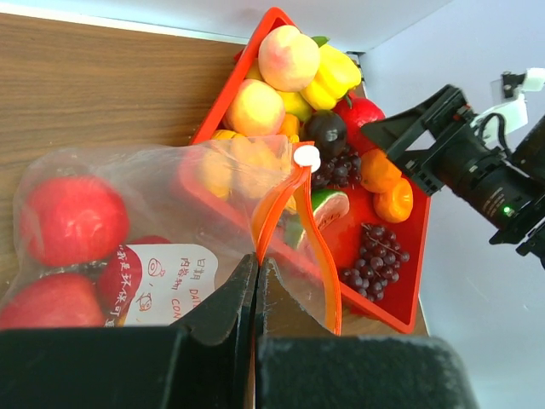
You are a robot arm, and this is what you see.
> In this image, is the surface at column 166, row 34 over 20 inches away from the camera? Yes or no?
no
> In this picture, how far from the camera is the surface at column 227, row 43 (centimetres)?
47 centimetres
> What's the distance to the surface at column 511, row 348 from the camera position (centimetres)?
65 centimetres
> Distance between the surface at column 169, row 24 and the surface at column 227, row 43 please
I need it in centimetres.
8 centimetres
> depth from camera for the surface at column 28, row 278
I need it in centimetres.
26 centimetres
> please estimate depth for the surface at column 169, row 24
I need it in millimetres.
426 millimetres
